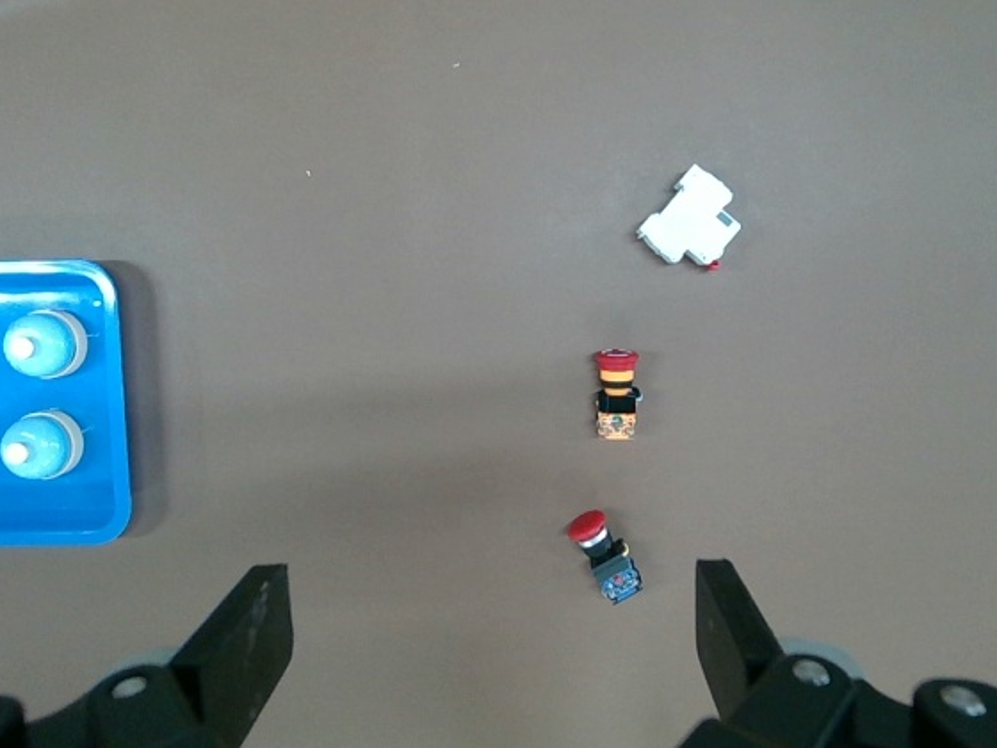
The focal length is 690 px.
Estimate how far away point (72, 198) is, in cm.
64.1
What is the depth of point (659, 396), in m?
0.634
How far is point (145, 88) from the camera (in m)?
0.632
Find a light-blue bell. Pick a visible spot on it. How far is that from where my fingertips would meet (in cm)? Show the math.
Where the fingertips would meet: pixel (493, 574), depth ≈ 16.4 cm
Light-blue bell: pixel (45, 342), depth ≈ 61.3 cm
Forward = object depth - fingertip depth = 61.3 - 16.4 = 44.9 cm
Right of the fingertips ≈ -43.2 cm
Down from the fingertips ≈ -4.2 cm
Total distance = sqrt(forward^2 + right^2 + down^2) = sqrt(44.9^2 + (-43.2)^2 + (-4.2)^2) = 62.4 cm
